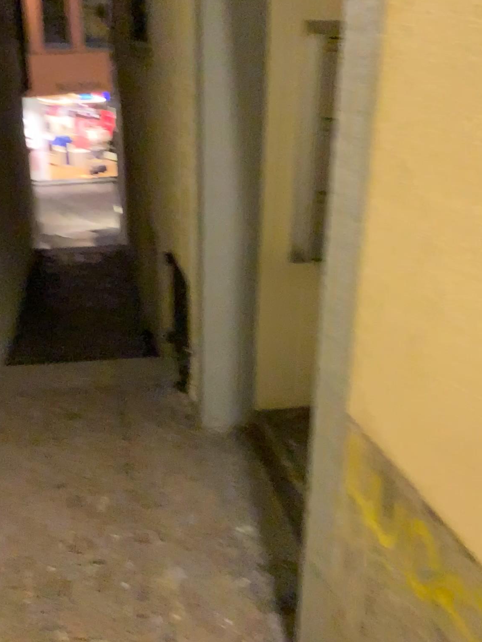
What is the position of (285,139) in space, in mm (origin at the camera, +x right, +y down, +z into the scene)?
(189, -771, 2858)

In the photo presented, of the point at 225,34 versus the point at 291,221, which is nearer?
the point at 225,34

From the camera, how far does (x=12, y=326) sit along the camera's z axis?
4445 mm

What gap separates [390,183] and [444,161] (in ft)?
0.60

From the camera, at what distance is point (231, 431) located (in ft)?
11.1

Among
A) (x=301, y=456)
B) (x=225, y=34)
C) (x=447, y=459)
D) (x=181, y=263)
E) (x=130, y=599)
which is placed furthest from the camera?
(x=181, y=263)

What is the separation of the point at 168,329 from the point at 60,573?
1920 millimetres

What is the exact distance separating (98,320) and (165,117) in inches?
67.0

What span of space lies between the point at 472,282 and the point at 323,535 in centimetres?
91

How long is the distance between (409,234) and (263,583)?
1.74 metres

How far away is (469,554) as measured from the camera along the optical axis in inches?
39.1

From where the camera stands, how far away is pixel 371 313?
1.29 m

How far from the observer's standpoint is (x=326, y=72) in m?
2.67

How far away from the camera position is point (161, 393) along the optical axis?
3.71 metres

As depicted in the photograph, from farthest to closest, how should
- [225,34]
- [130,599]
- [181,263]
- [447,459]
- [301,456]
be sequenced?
[181,263] > [301,456] > [225,34] > [130,599] > [447,459]

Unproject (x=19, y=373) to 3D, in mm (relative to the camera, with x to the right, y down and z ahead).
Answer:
(-1278, 306, 3878)

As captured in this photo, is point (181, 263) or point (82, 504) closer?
point (82, 504)

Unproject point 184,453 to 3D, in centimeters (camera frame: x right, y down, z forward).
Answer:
(-27, 62, 319)

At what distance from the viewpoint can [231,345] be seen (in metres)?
3.27

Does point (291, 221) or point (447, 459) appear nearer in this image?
point (447, 459)

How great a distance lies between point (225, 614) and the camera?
2323 mm

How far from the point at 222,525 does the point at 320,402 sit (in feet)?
4.35

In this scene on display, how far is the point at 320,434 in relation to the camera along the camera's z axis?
63.5 inches
